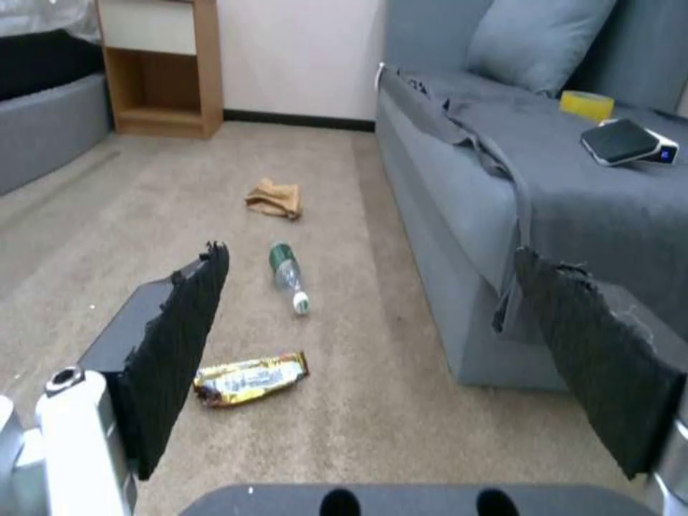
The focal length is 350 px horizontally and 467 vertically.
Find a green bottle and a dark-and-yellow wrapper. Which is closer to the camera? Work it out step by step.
Green bottle: pixel (287, 276), depth: about 78.0 cm
Dark-and-yellow wrapper: pixel (249, 377), depth: about 59.6 cm
Compare the depths: 59.6 < 78.0
Answer: dark-and-yellow wrapper
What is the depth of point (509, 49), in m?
1.245
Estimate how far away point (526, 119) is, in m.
0.769
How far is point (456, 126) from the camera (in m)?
0.682
